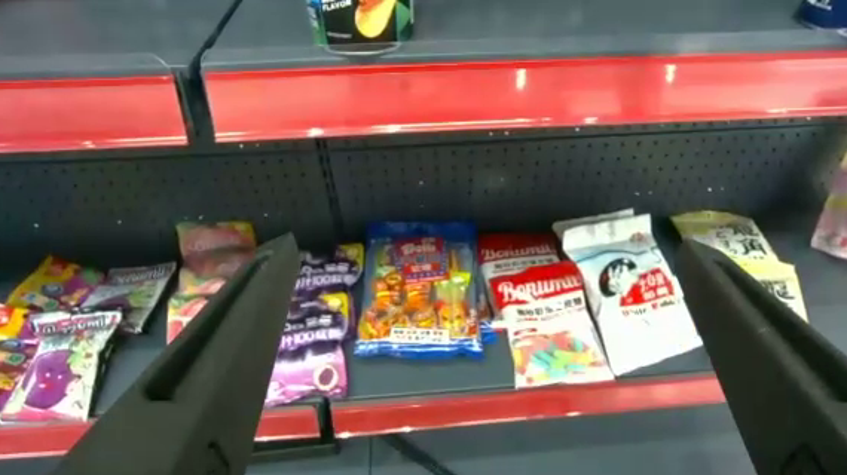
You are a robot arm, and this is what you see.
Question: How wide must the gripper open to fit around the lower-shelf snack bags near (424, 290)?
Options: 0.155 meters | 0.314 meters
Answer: 0.155 meters

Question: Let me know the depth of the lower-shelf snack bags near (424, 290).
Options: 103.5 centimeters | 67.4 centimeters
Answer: 67.4 centimeters

